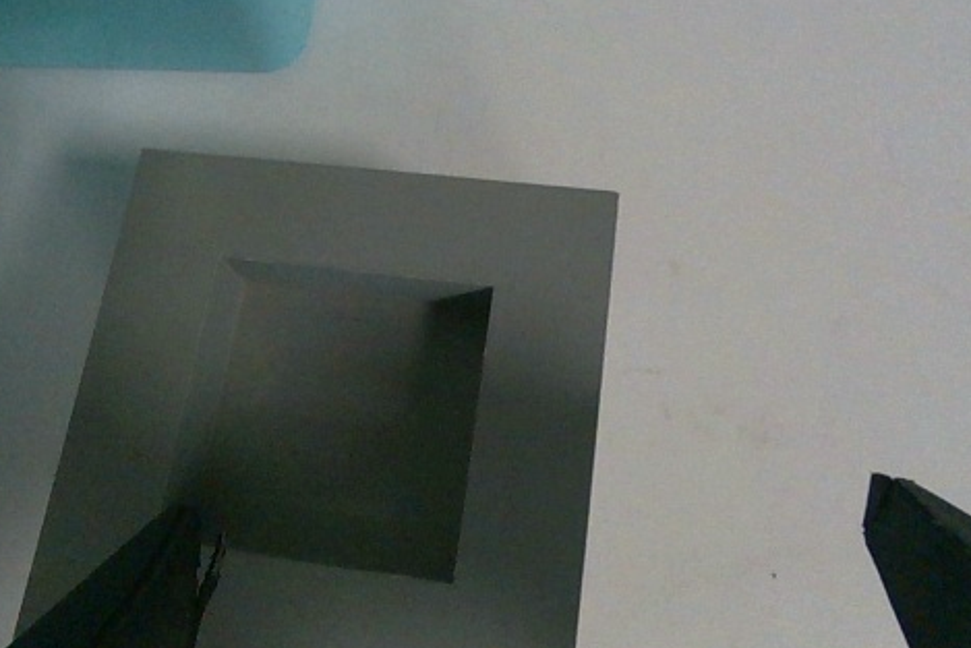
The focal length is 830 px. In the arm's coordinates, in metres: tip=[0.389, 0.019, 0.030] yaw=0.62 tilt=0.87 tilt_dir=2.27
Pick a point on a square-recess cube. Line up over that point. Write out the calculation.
Square-recess cube: at (549, 437)
Where the gripper would land: (500, 532)
Error right in the picture ≈ 0.007 m
Error up in the picture ≈ 0.015 m
Picture right, in the arm's axes = (cos(yaw), sin(yaw)) = (cos(0.62), sin(0.62)) = (0.814, 0.581)
Picture up, in the arm's axes = (-sin(yaw), cos(yaw)) = (-0.581, 0.814)
Move = error right × picture right + error up × picture up = 0.007 × (0.814, 0.581) + 0.015 × (-0.581, 0.814) = (-0.003, 0.016) m
Goal = tip + move = (0.389, 0.019) + (-0.003, 0.016) = (0.386, 0.035) m
Distance to move = √((-0.003)² + 0.016²) = 0.016 m
Lined up to begin with (within 0.02 m)? 0.016 < 0.02, so yes
